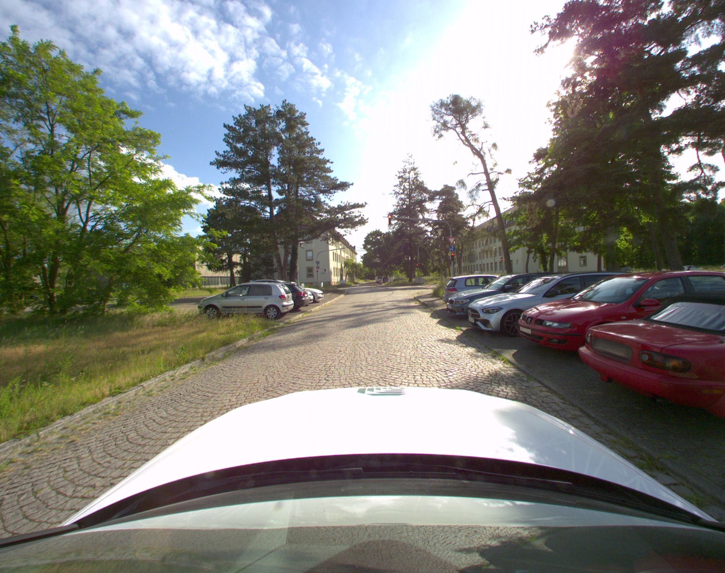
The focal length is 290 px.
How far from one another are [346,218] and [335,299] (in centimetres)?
1106

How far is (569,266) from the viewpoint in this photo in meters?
57.8

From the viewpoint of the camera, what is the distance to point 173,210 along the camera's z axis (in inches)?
412

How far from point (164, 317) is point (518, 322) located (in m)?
11.6

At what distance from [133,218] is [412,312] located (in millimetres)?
11416

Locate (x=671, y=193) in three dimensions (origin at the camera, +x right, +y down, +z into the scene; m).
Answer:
(12.47, -3.68, 11.04)

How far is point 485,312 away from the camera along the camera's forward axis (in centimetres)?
723

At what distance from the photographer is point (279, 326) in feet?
34.2

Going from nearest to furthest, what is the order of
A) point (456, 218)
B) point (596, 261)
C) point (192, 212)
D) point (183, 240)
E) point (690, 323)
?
1. point (690, 323)
2. point (183, 240)
3. point (192, 212)
4. point (456, 218)
5. point (596, 261)

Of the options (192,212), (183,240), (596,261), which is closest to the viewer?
(183,240)

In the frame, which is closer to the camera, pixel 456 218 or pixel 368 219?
pixel 368 219

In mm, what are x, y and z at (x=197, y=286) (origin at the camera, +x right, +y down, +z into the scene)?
(-6477, -6, 11903)

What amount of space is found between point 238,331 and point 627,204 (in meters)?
15.7

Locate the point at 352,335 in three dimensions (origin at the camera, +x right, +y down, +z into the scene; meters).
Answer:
(-0.24, 1.25, 7.65)

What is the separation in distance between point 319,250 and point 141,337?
53.7m

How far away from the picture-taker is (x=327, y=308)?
53.3 ft

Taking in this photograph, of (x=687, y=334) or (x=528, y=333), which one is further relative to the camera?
(x=528, y=333)

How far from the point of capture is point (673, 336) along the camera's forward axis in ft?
9.28

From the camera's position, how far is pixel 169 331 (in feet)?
30.4

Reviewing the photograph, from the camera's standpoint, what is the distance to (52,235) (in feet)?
28.8

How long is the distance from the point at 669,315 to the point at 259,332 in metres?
9.04

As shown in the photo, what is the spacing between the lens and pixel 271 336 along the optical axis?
8742mm
